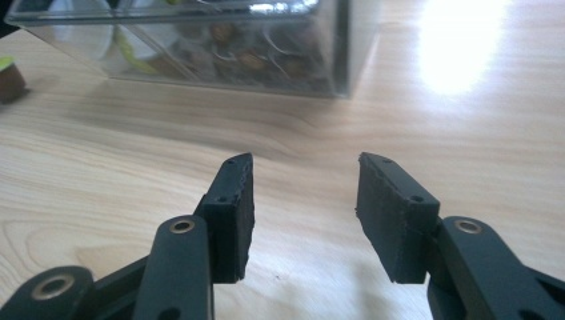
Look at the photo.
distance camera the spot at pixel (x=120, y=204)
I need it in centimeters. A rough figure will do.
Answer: About 18 centimeters.
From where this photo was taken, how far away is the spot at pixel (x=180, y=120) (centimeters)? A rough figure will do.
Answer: About 23 centimeters.
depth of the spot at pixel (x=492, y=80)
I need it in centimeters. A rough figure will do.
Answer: About 20 centimeters.
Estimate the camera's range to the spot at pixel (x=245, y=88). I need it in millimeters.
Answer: About 239 millimeters.
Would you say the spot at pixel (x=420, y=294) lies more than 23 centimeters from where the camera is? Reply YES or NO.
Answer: NO.
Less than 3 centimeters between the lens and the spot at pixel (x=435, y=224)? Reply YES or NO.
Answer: NO.
